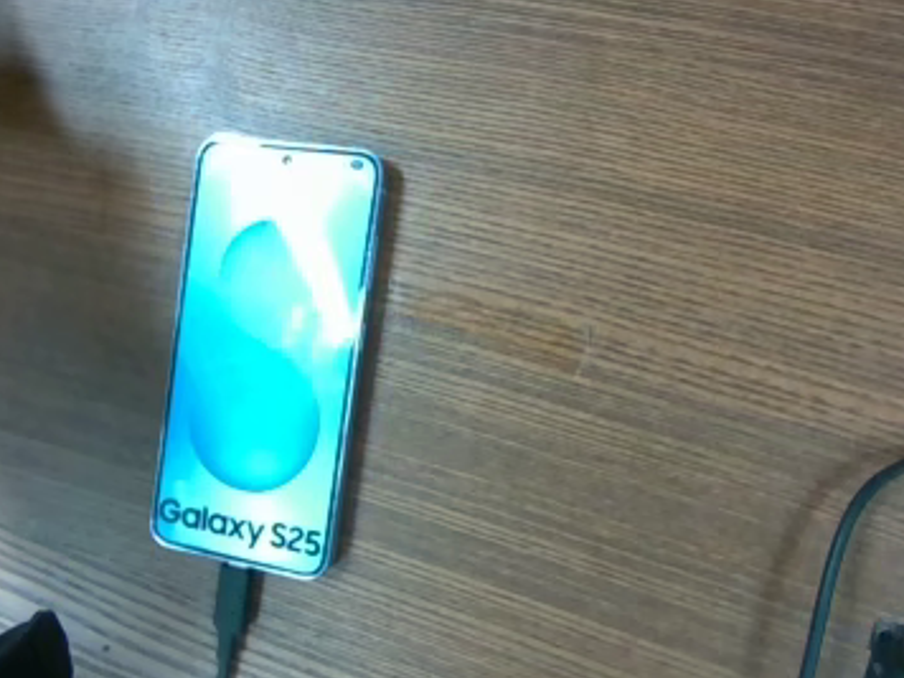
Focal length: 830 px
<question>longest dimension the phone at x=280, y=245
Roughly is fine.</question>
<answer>15 cm</answer>
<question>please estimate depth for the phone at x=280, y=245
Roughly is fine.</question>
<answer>28 cm</answer>
